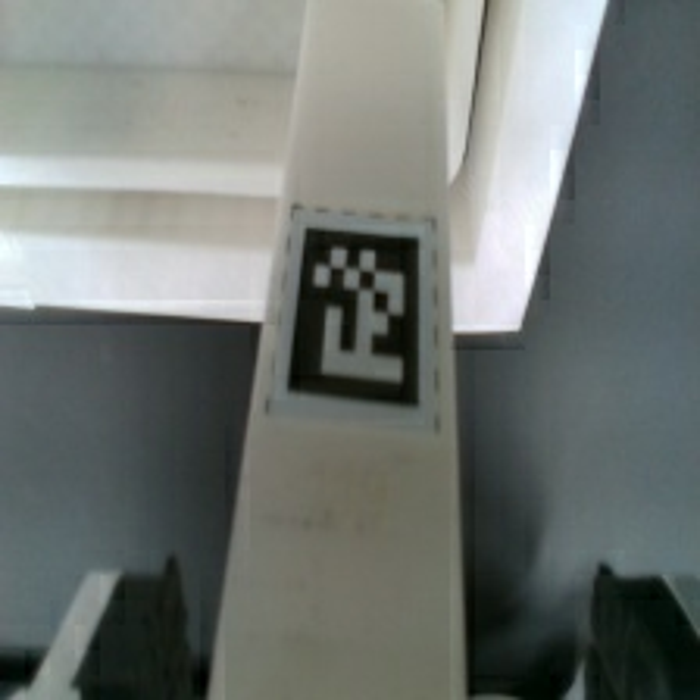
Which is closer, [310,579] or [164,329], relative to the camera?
[310,579]

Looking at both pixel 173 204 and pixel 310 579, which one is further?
pixel 173 204

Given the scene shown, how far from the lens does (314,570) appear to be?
67mm

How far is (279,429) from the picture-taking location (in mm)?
74

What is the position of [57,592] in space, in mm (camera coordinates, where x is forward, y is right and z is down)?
(368, -221, 104)

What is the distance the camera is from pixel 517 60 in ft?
0.419

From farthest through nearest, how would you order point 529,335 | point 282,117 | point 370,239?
point 529,335, point 282,117, point 370,239

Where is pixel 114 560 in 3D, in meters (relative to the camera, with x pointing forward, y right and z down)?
(0.342, -0.166, 0.084)

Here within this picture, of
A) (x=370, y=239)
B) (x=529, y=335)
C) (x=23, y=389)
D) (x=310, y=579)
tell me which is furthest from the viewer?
(x=23, y=389)

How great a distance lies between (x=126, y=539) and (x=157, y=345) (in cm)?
12.9

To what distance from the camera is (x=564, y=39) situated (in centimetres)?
12.4

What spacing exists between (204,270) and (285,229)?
0.085 metres

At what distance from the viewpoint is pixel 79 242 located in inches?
6.39

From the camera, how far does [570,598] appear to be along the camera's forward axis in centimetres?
34.1

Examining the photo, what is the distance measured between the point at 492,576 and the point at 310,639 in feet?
0.960

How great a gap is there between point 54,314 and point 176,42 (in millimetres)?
117

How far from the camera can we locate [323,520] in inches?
2.72

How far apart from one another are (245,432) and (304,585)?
0.676ft

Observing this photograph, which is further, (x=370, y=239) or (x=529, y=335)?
(x=529, y=335)

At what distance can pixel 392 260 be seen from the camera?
0.284 feet

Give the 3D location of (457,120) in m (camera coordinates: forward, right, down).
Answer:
(0.141, 0.029, -0.036)

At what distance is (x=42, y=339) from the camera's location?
23.6cm

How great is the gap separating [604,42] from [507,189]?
46 millimetres
